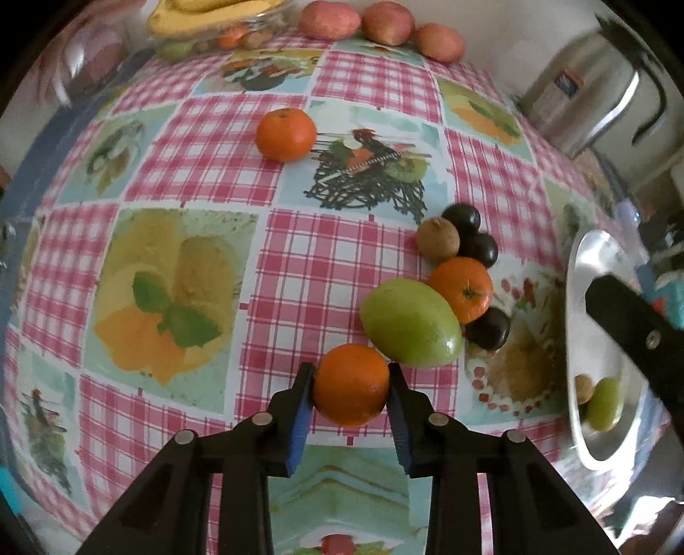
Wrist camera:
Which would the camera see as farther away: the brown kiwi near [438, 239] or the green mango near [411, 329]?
The brown kiwi
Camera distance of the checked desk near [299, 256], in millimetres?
142mm
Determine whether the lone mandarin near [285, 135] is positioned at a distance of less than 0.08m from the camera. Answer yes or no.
No
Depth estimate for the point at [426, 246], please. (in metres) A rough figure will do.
0.14m
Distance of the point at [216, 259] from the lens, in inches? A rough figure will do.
5in
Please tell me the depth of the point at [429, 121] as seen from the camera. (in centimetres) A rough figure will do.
19cm
